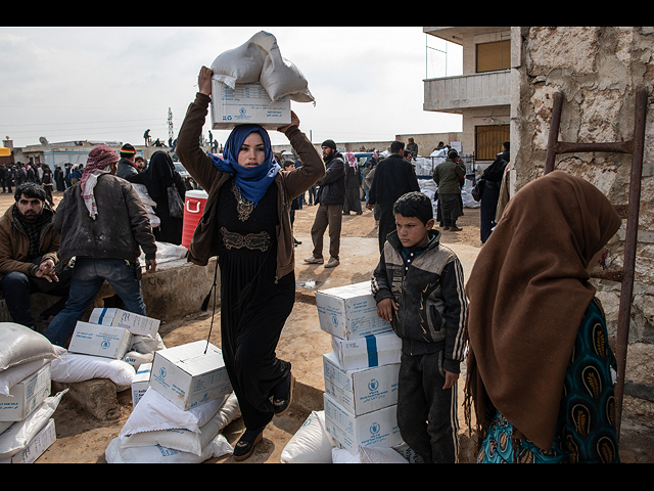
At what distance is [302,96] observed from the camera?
8.79 feet

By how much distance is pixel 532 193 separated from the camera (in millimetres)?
1339

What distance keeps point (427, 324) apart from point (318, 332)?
8.03ft

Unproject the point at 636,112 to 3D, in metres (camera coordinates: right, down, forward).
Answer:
(1.52, -0.66, 2.29)

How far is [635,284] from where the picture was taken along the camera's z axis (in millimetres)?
2514

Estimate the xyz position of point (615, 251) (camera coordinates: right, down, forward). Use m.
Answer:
(1.58, 0.03, 2.54)

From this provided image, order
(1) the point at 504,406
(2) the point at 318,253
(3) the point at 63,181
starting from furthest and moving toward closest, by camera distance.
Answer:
1. (3) the point at 63,181
2. (2) the point at 318,253
3. (1) the point at 504,406

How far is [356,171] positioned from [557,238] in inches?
495

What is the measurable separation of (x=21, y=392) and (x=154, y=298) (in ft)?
7.65

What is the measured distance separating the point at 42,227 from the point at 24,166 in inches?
1237

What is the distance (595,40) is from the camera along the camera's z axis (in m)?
2.47

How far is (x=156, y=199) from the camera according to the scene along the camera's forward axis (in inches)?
238

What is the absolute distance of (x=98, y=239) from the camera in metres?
3.73

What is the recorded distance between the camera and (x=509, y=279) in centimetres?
133

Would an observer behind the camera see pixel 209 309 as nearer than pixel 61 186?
Yes

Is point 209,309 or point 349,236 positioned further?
point 349,236

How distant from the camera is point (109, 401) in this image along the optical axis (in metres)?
3.43

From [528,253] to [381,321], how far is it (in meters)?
1.31

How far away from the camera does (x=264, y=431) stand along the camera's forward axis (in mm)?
3125

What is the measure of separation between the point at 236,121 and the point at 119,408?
7.73 ft

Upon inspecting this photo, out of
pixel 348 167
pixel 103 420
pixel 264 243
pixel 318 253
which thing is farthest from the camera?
pixel 348 167

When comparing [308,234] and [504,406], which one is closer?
[504,406]

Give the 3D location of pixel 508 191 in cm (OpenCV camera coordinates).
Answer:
(189, -56, 486)
